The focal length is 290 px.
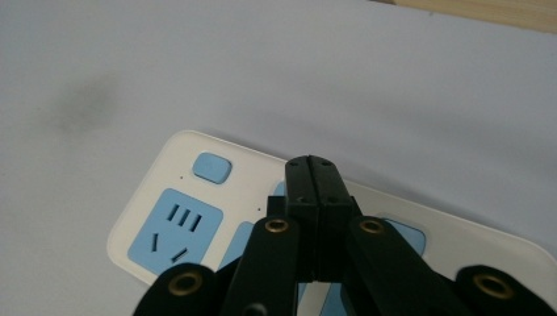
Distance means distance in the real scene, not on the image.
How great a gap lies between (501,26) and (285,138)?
14.6 centimetres

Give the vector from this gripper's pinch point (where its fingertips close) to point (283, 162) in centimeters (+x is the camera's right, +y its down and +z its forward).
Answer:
(-0.7, -0.4, 1.5)

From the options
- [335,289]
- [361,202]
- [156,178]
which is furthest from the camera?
[156,178]

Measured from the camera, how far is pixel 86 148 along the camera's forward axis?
193 mm

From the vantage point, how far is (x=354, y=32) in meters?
0.190

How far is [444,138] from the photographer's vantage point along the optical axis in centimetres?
14.8

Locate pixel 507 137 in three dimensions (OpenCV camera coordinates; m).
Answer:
(0.115, -0.010, 0.142)

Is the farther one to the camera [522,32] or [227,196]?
[522,32]

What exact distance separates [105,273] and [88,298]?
0.045ft

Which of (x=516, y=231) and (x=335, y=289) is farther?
(x=516, y=231)

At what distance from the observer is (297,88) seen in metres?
0.179

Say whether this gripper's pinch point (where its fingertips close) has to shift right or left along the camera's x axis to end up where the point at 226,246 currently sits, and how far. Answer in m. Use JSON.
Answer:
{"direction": "left", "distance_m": 0.030}

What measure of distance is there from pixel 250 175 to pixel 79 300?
0.115 m

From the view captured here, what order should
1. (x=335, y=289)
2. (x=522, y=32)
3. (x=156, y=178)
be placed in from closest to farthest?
(x=335, y=289), (x=156, y=178), (x=522, y=32)

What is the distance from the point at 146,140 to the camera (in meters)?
0.185

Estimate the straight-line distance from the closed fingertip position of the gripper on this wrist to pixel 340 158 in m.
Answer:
0.050

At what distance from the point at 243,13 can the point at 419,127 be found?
15.5 cm

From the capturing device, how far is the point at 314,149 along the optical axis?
0.526 feet

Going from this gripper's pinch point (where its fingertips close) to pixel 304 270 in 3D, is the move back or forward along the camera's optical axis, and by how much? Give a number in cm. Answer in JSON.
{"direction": "back", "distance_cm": 3.6}

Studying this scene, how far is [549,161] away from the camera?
13.4 cm

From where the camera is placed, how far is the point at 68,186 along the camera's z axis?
18.2 cm

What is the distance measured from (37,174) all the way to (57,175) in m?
0.018

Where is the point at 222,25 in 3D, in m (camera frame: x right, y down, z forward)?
(-0.043, -0.101, 0.219)

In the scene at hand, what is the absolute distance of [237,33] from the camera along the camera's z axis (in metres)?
0.212

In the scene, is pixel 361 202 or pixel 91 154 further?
pixel 91 154

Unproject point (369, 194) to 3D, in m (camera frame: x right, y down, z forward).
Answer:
(0.037, 0.015, 0.115)

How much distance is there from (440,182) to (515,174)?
3.4 cm
